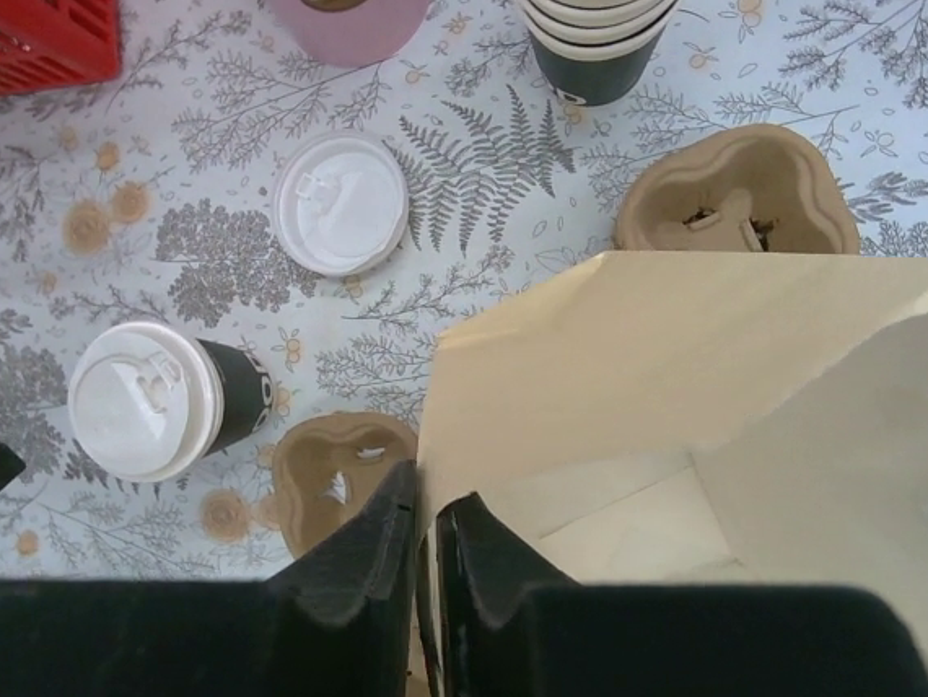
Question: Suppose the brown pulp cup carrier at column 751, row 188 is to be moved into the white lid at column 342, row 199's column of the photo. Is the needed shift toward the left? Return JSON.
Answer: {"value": "yes"}

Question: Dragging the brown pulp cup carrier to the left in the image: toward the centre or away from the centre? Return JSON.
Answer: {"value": "toward the centre"}

